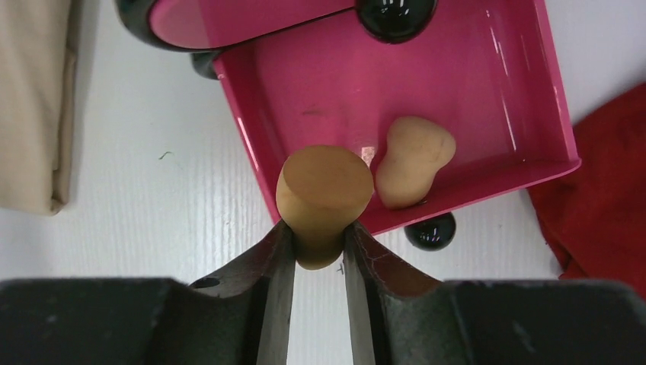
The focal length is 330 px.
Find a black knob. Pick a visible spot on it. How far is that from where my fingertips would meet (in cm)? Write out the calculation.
Where the fingertips would meet: at (317, 220), depth ≈ 15.0 cm
Black knob: at (395, 19), depth ≈ 11.8 cm
Forward = object depth - fingertip depth = 11.8 - 15.0 = -3.2 cm
Right of the fingertips ≈ 2.8 cm
Down from the fingertips ≈ -7.6 cm
Total distance = sqrt(forward^2 + right^2 + down^2) = sqrt((-3.2)^2 + 2.8^2 + (-7.6)^2) = 8.7 cm
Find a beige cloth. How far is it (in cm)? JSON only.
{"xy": [36, 49], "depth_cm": 19.6}
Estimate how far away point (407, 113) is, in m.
0.21
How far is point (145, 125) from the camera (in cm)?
22.3
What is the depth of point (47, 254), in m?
0.23
